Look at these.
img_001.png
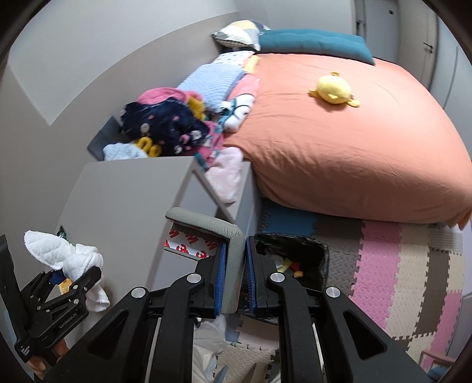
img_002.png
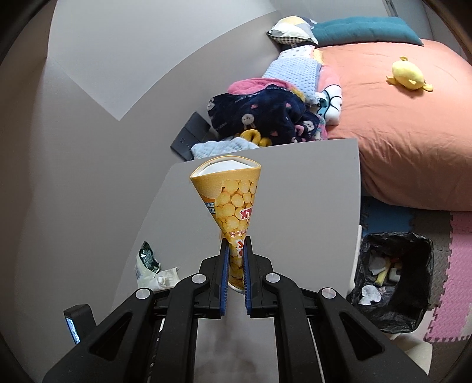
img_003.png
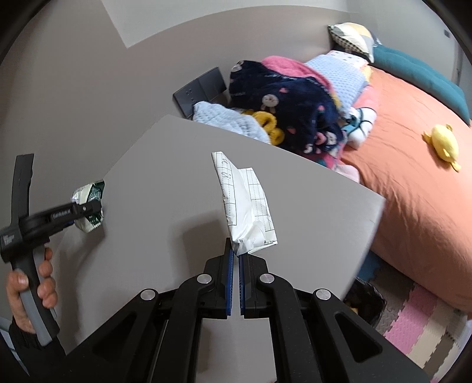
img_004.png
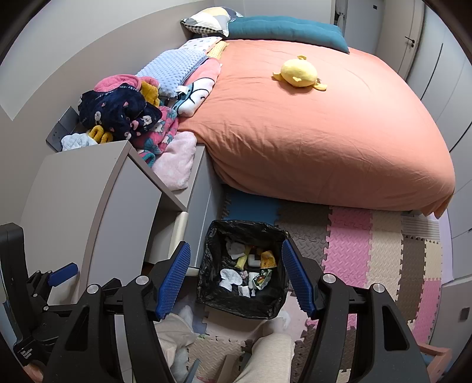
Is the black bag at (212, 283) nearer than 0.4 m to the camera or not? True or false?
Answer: False
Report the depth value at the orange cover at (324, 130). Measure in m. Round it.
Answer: About 0.61 m
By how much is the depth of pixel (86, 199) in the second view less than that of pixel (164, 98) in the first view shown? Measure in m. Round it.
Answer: 0.21 m
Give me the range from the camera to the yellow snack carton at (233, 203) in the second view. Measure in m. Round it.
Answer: About 0.11 m
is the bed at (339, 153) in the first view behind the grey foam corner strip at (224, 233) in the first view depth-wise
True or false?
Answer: True
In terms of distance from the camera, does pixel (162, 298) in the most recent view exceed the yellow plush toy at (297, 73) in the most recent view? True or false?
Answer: False
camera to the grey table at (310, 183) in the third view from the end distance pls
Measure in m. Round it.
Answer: About 0.24 m
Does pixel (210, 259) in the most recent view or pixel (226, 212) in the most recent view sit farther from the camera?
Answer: Pixel (226, 212) in the most recent view
